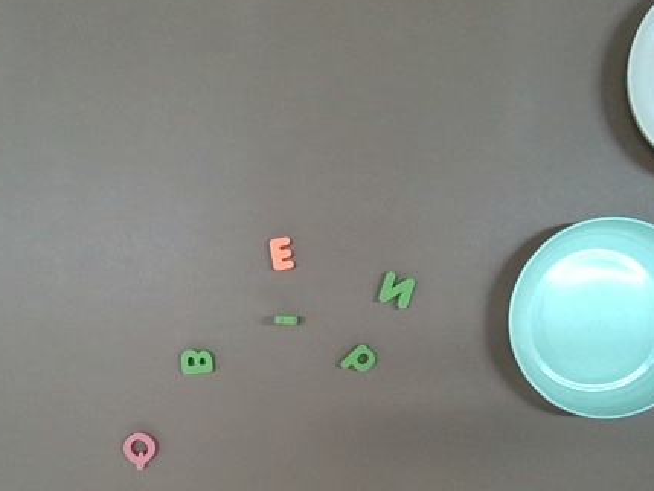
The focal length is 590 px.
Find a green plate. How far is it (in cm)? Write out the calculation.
Location: (612, 305)
Edge pixels: (609, 217), (609, 417)
Apparent span = 417 - 217 = 200 px
Actual span ≈ 19.7 cm
Depth = focal length × actual span / apparent span = 590 × 19.7 / 200 = 58.1 cm
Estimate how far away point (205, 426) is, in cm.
61.3
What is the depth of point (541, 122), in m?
0.59
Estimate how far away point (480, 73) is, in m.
0.58
